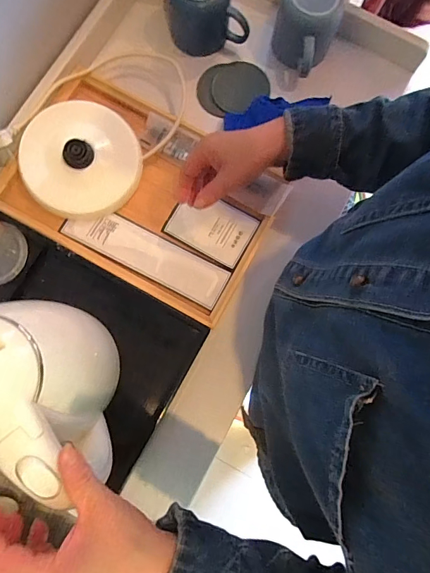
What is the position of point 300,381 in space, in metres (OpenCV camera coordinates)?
(0.062, 0.068, 0.277)

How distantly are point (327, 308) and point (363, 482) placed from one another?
4.53 inches

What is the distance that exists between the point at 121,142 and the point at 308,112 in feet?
0.794

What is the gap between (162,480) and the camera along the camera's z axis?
0.456m

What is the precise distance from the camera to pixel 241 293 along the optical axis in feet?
1.552

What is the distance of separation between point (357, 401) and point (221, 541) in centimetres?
16.6

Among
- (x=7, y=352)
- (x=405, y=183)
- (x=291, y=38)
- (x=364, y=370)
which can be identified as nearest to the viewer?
(x=364, y=370)

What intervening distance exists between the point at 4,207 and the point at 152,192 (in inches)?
7.23

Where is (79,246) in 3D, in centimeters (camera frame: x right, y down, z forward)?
(-16.8, -4.9, 47.6)

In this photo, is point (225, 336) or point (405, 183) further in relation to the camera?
point (225, 336)

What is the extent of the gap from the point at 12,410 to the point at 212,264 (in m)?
0.283

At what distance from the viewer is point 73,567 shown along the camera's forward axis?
0.240 m

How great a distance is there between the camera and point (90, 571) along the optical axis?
0.243m

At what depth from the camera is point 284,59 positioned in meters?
0.539

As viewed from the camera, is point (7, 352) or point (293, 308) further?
point (293, 308)

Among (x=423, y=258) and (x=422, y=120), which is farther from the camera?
(x=422, y=120)

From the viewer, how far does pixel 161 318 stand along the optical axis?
45.6 centimetres

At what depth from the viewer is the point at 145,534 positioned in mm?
262

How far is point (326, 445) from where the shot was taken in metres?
0.223

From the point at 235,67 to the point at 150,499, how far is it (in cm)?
57.6

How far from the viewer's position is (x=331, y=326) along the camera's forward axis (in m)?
0.266

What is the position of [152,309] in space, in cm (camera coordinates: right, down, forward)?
(-7.5, 2.8, 45.7)

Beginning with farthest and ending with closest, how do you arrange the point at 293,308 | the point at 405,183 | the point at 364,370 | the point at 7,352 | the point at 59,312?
the point at 59,312 → the point at 293,308 → the point at 7,352 → the point at 405,183 → the point at 364,370
